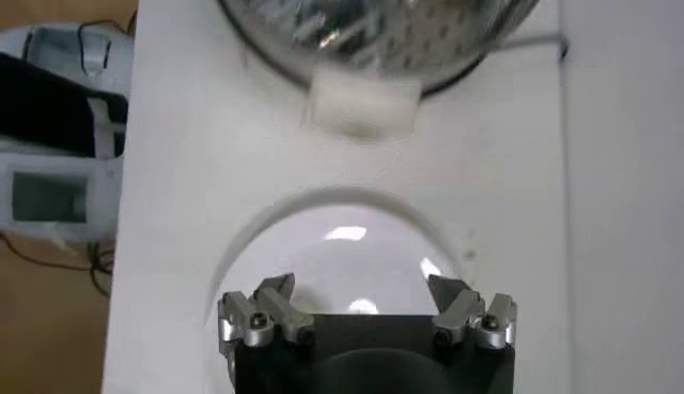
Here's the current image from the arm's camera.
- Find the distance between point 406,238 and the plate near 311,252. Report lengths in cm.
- 11.7 cm.
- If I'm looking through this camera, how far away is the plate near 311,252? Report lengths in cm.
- 41.6 cm.
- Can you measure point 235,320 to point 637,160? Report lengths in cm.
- 52.9 cm.
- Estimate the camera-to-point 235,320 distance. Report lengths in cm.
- 15.7 cm.
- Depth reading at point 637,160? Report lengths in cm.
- 45.0 cm.
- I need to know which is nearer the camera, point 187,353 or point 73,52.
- Point 187,353.
